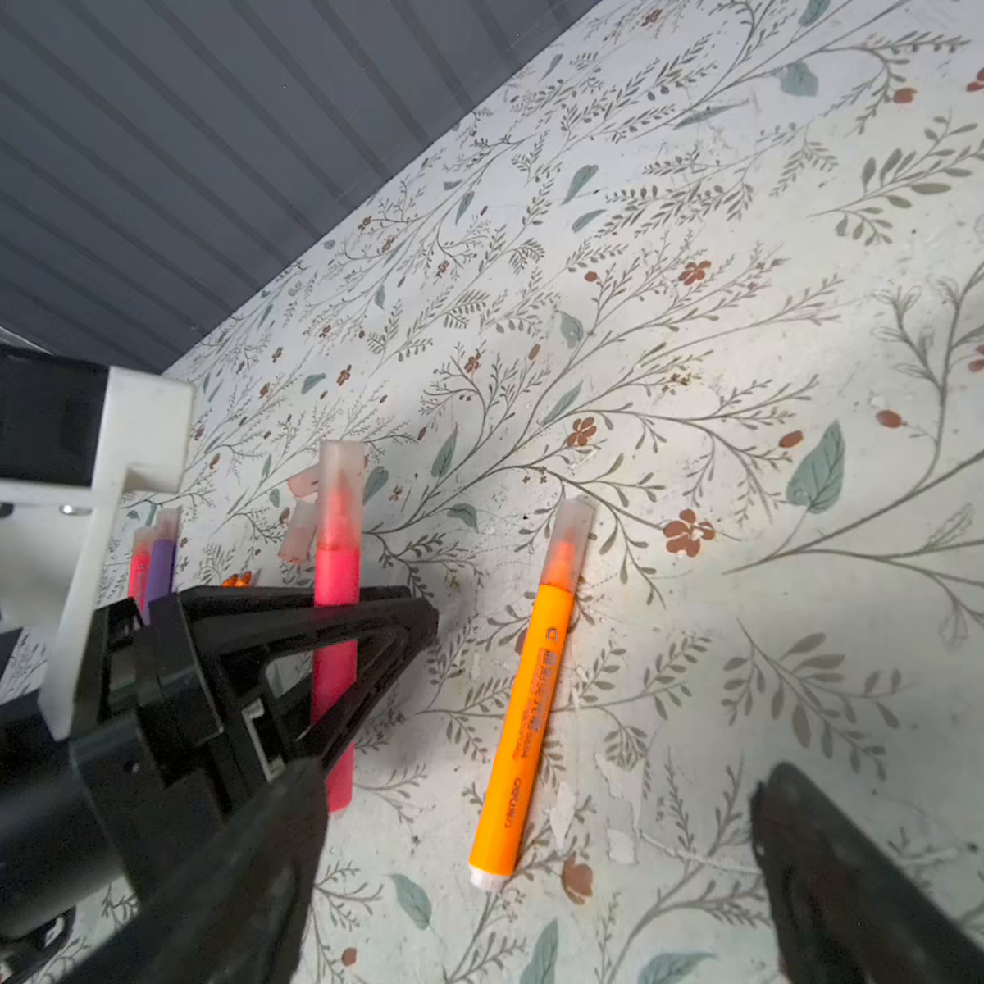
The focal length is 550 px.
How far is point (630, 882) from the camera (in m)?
0.17
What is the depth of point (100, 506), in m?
0.14
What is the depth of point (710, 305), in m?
0.25
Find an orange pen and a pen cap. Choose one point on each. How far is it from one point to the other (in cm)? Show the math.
Orange pen: pixel (496, 849), depth: about 18.7 cm
Pen cap: pixel (572, 521), depth: about 23.3 cm
Difference in the image plane: about 10.5 cm
Depth difference = 23.3 - 18.7 = 4.6 cm
Straight-line distance = sqrt(difference in the image plane^2 + depth difference^2) = sqrt(10.5^2 + 4.6^2) = 11.5 cm
